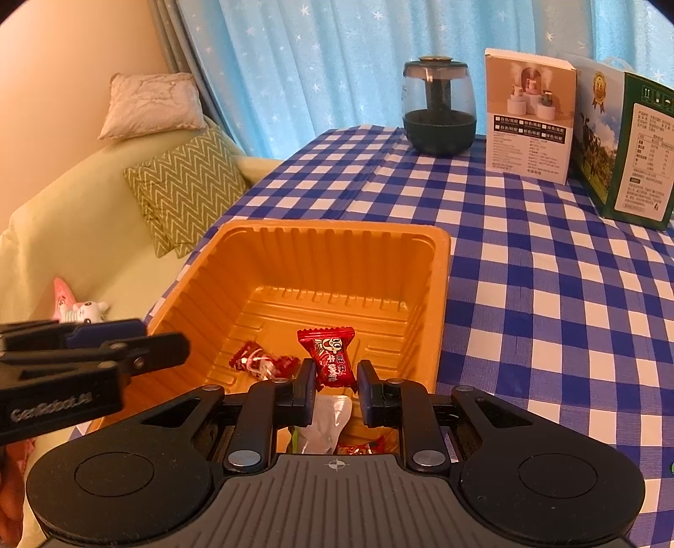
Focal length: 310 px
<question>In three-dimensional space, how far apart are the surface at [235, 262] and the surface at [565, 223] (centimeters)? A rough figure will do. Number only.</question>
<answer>38</answer>
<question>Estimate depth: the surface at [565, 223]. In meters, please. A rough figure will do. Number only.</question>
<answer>0.30</answer>
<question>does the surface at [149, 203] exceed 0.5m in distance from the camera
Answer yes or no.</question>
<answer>Yes</answer>
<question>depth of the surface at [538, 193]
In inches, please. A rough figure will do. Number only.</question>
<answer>14</answer>
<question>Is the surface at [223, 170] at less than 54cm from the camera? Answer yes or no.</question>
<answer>No</answer>
